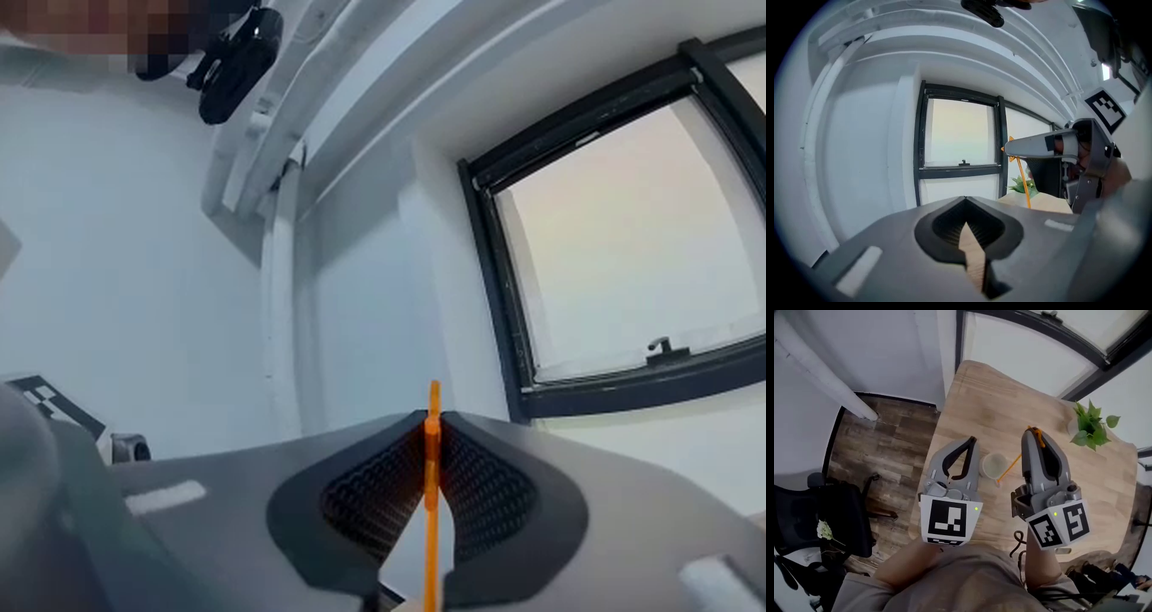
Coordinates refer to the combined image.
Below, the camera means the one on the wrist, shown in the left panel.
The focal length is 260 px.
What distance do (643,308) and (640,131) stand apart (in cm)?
49.7

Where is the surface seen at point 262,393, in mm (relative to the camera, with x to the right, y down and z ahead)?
(-619, 438, 1275)

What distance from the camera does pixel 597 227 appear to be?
515 millimetres

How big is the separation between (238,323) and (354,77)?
122.6 cm

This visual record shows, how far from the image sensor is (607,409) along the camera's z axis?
1.534ft

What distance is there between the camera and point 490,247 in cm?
74.8

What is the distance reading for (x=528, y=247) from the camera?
0.681 meters

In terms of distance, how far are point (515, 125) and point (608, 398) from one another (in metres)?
0.864

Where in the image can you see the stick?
(432, 542)

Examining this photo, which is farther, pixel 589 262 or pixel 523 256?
pixel 523 256

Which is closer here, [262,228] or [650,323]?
[650,323]

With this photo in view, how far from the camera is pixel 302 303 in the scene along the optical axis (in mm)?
1228

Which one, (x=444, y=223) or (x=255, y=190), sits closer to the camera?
(x=444, y=223)

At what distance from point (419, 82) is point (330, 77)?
29.4 cm

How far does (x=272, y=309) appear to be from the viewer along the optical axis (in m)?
0.975

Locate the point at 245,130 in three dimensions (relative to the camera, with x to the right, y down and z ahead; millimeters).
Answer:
(-546, -636, 828)

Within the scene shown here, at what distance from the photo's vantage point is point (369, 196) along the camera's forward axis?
87.8 cm

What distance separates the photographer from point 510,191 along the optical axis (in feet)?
2.363
